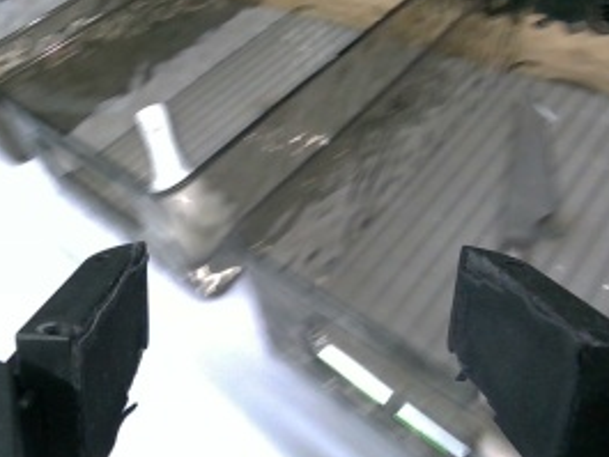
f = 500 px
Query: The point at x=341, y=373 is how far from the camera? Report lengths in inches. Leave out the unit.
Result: 7.2
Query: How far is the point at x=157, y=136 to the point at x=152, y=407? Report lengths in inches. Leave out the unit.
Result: 7.1
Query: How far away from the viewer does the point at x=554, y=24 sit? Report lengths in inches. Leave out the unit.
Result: 12.5
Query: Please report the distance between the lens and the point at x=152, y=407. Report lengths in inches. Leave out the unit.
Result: 8.2
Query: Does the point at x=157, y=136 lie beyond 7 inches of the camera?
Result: yes
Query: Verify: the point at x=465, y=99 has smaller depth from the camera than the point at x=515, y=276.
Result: no
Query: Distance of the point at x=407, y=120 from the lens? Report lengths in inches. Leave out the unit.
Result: 9.8
